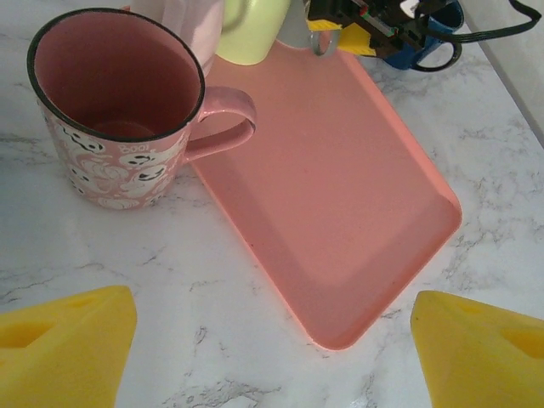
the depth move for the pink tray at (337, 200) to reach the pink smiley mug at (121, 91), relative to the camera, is closer
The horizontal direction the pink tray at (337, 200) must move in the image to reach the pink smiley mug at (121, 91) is left.
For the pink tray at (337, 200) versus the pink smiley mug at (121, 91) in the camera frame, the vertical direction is down.
